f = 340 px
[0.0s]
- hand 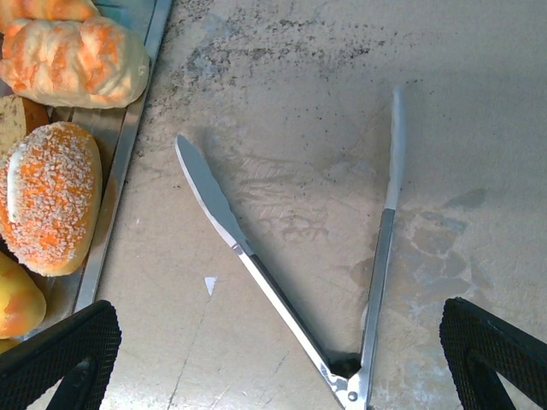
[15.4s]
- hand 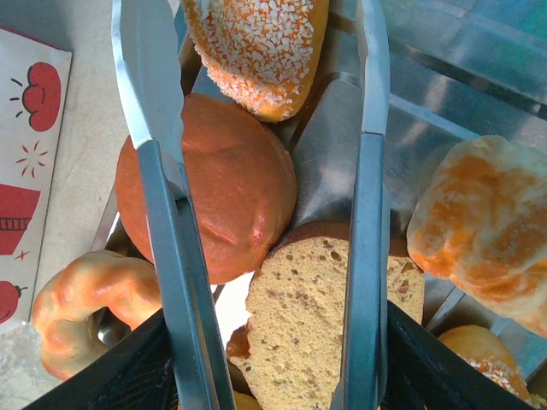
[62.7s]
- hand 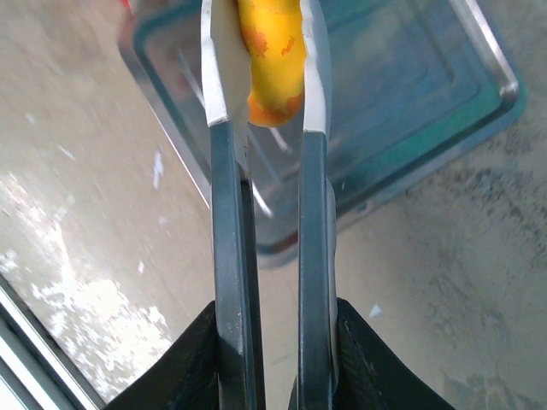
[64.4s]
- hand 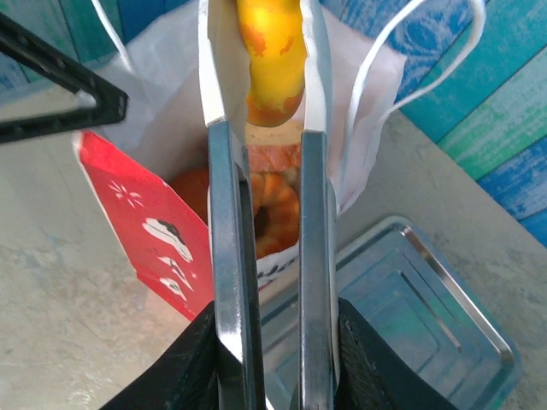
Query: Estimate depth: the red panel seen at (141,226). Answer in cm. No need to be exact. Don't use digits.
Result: twenty-two centimetres
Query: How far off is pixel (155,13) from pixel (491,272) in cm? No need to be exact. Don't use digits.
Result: sixty-eight centimetres
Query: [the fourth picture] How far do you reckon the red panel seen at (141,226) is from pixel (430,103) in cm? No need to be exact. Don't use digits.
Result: fifty-four centimetres
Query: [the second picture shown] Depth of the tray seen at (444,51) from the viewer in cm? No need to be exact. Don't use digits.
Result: fifteen centimetres
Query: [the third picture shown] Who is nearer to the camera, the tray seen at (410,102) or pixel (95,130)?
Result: pixel (95,130)
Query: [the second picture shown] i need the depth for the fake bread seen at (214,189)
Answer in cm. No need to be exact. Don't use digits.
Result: fourteen centimetres
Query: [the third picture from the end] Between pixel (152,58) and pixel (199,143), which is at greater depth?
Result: pixel (199,143)
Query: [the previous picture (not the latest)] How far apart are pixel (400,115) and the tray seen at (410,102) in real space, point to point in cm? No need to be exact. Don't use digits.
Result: two centimetres
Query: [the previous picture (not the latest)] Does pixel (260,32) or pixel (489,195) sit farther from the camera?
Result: pixel (489,195)
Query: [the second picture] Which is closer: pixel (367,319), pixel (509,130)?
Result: pixel (367,319)
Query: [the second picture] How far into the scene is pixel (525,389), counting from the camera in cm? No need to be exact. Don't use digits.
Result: thirteen centimetres
